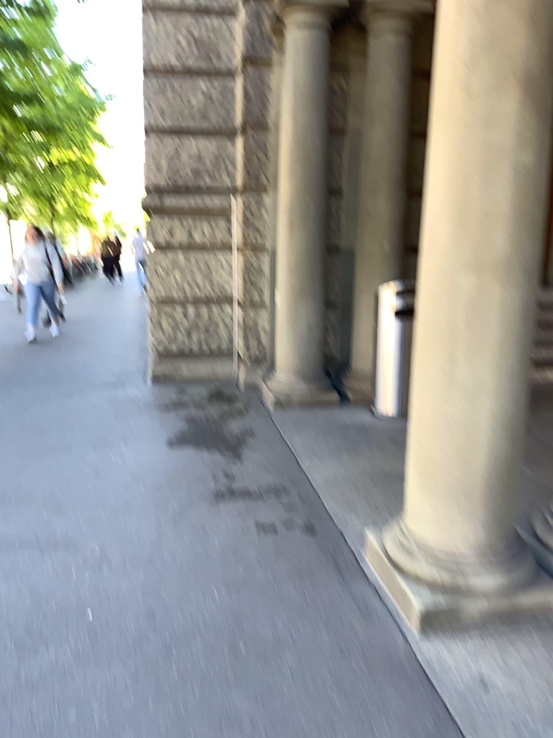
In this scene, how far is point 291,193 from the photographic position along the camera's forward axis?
4875mm

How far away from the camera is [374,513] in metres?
3.18

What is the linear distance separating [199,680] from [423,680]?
28.5 inches

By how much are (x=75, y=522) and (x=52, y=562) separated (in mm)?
400

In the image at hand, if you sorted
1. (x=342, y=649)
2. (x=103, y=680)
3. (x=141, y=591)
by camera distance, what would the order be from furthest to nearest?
(x=141, y=591) > (x=342, y=649) > (x=103, y=680)

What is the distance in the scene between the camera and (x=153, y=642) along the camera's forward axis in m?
2.16

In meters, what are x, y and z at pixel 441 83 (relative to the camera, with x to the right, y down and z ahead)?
(0.54, -0.94, 2.05)

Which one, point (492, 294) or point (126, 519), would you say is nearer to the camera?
point (492, 294)

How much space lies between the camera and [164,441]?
4312 mm

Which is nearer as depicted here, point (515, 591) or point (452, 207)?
point (452, 207)

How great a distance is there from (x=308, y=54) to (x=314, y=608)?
4039 mm

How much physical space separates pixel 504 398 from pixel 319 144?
3299 millimetres

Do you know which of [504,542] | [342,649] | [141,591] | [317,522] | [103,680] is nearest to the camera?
[103,680]

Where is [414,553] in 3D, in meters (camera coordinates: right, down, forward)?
(0.52, 0.71, 2.34)

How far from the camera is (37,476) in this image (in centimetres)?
367

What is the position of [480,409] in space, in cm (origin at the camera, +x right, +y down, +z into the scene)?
(71, 15, 214)

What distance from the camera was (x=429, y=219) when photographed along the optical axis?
217 centimetres

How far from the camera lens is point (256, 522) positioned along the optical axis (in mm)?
3102

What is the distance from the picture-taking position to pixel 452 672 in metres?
2.02

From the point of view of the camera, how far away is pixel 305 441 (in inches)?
171

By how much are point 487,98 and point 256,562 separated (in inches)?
79.4

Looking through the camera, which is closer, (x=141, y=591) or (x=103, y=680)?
(x=103, y=680)

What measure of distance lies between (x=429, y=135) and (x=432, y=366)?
80 cm
